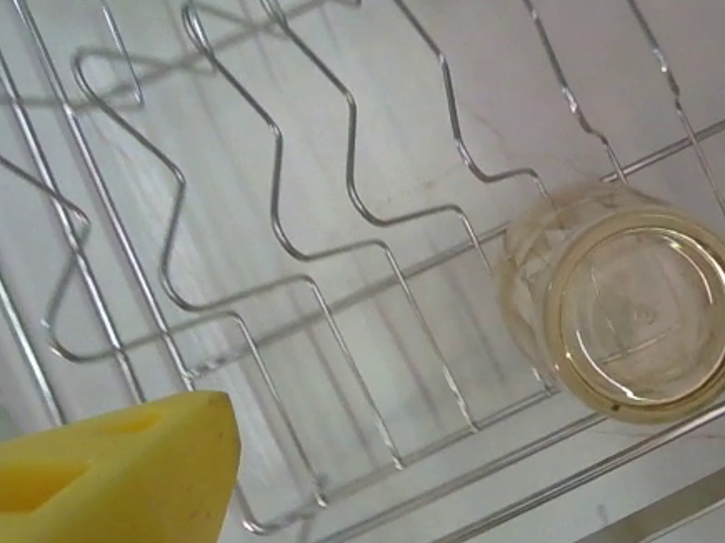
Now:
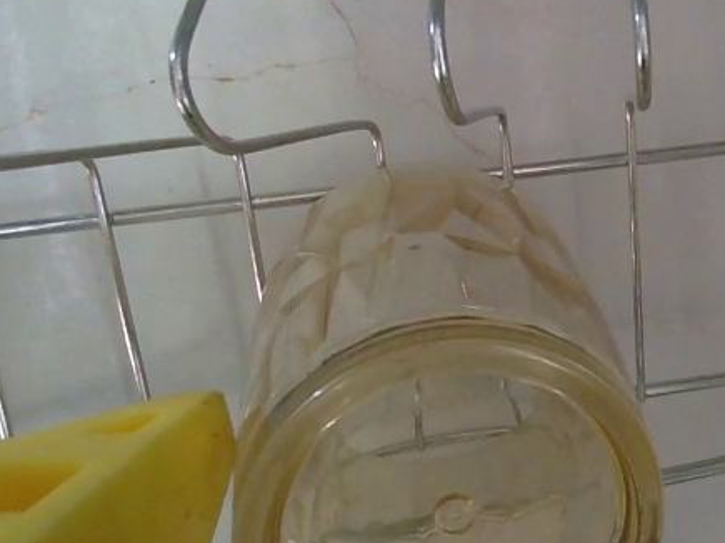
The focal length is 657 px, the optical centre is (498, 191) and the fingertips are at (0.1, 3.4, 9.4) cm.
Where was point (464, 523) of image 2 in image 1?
[652, 318]
